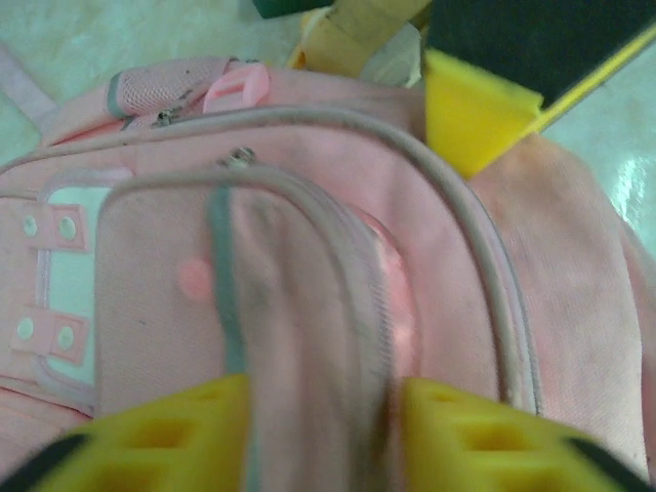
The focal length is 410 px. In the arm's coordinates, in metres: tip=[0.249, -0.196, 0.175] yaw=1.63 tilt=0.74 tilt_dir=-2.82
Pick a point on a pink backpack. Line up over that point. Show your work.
Pink backpack: pixel (326, 207)
Spot straight below the gripper: (327, 395)
Gap right in the picture ≈ -0.001 m
Gap up in the picture ≈ 0.048 m
Picture right, in the arm's axes = (cos(yaw), sin(yaw)) = (cos(1.63), sin(1.63)) = (-0.059, 0.998)
Picture up, in the arm's axes = (-sin(yaw), cos(yaw)) = (-0.998, -0.059)
Move = gap right · picture right + gap up · picture up = -0.001 · (-0.059, 0.998) + 0.048 · (-0.998, -0.059) = (-0.048, -0.004) m
New position = tip + move = (0.249, -0.196) + (-0.048, -0.004) = (0.201, -0.200) m
Distance to move = √((-0.048)² + (-0.004)²) = 0.048 m
Already lined up (within 0.02 m)? 0.048 ≥ 0.02, so no
